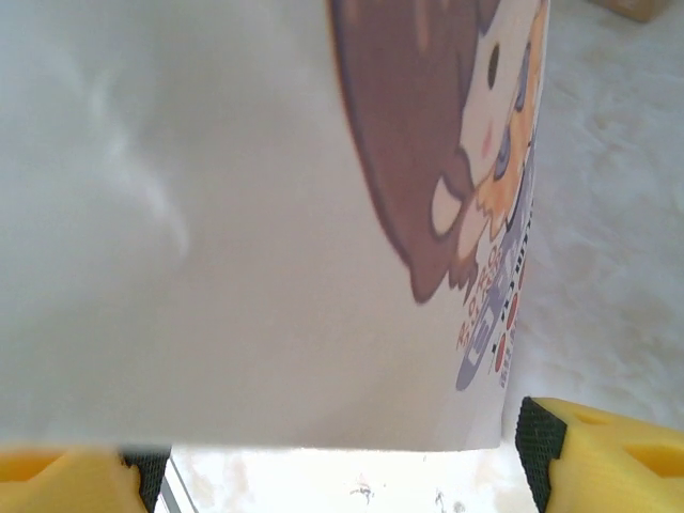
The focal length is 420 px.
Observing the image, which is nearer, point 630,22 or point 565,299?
point 565,299

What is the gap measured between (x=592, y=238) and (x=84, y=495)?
0.896 feet

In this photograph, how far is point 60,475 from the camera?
0.203 feet

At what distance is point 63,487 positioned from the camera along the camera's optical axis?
0.06 m

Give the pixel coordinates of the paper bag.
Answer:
(214,267)

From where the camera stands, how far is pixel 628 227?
248 mm

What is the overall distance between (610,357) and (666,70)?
190 millimetres

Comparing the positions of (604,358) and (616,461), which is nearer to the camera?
(616,461)

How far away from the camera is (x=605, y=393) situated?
226mm

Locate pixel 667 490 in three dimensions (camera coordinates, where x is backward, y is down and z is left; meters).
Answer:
(-0.057, 0.031, -0.044)

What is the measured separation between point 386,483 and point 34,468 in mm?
219

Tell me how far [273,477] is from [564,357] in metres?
0.20

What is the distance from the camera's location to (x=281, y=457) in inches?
10.77

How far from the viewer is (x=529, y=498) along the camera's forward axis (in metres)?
0.22

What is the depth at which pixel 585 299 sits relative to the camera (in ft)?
0.80

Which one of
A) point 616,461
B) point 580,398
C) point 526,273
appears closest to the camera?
point 616,461

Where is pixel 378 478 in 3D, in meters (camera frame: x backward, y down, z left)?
(-0.251, 0.131, -0.022)

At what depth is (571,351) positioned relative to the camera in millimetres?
238
